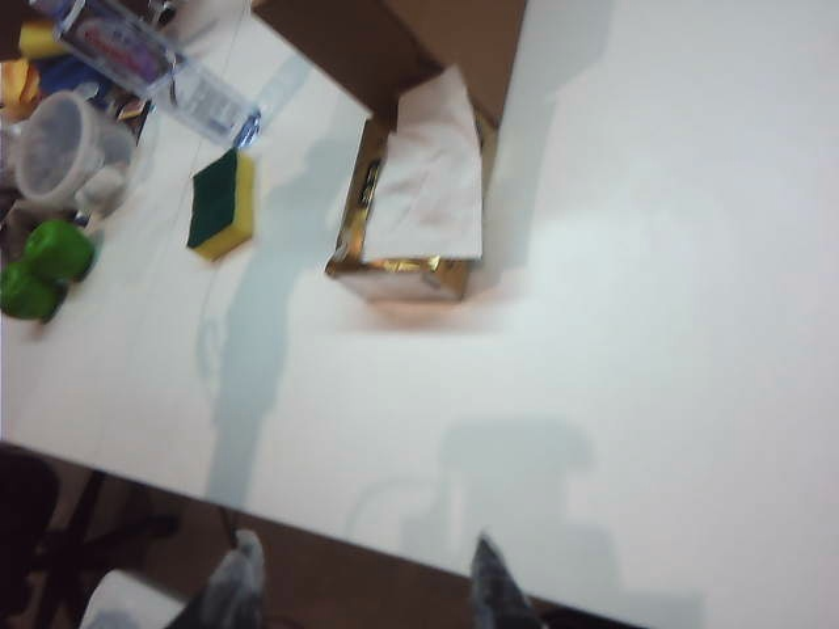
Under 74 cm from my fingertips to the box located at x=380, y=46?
Yep
